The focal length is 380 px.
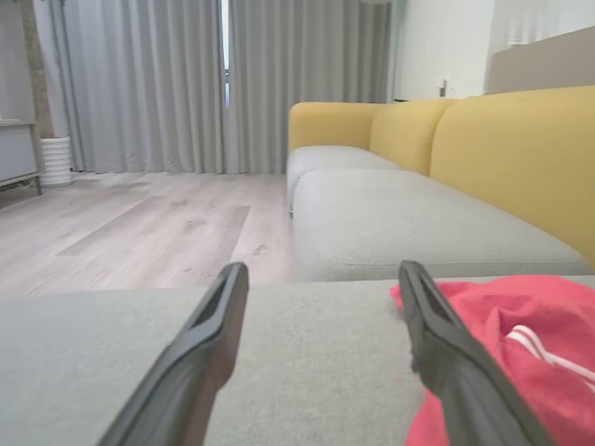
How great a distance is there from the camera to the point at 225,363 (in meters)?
0.081

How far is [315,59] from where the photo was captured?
3.598m

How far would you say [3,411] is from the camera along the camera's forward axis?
276mm

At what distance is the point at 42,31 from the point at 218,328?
419.3 centimetres

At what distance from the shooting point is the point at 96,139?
3.680 m

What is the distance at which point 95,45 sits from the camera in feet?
11.461

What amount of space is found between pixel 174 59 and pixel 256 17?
0.816m

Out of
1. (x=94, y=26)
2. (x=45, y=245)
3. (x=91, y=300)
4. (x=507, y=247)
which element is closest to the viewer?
(x=91, y=300)

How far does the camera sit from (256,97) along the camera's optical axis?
365.8 centimetres

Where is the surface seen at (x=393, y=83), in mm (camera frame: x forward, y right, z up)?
(3437, 861, 1251)

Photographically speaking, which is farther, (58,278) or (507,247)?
(58,278)

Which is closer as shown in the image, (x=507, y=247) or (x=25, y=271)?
(x=507, y=247)

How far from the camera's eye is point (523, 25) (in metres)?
1.750

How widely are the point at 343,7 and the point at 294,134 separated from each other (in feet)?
4.799

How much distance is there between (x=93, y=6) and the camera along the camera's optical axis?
3419 millimetres

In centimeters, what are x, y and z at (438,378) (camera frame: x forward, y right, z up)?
(7.7, 3.0, -3.3)

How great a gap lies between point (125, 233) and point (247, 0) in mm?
2556

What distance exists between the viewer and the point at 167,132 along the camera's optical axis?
3702 mm

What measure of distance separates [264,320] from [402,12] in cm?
347.2

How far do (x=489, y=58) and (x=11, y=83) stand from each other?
322.4 centimetres

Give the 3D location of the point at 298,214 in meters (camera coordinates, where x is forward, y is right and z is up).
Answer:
(1.191, 0.005, 0.027)

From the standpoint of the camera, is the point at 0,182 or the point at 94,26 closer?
the point at 0,182

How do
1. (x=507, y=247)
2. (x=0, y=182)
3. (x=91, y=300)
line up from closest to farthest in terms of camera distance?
(x=91, y=300)
(x=507, y=247)
(x=0, y=182)
